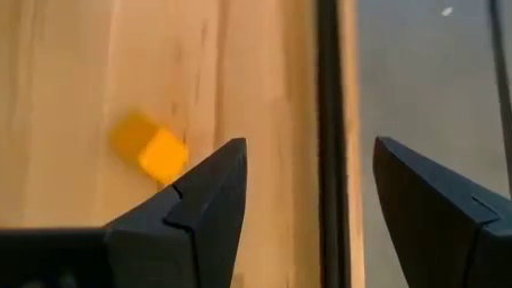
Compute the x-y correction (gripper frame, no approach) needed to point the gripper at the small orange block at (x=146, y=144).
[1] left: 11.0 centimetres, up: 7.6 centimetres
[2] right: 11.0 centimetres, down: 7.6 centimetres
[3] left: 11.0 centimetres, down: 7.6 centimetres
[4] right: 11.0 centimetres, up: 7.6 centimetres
3
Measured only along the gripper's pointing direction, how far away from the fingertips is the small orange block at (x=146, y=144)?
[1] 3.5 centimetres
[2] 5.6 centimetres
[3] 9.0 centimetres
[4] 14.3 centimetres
4
